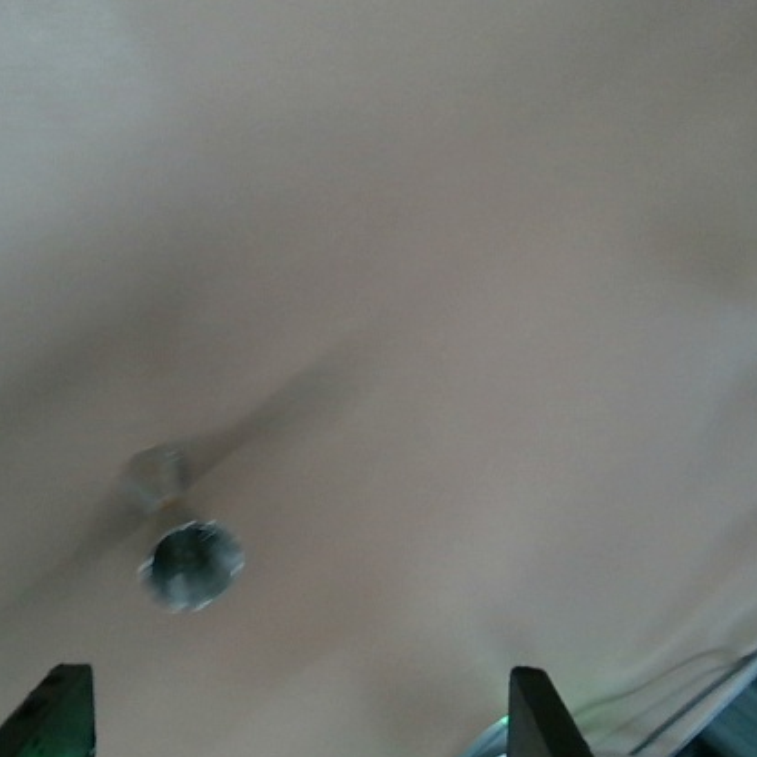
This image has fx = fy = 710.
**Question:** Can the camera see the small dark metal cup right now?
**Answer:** yes

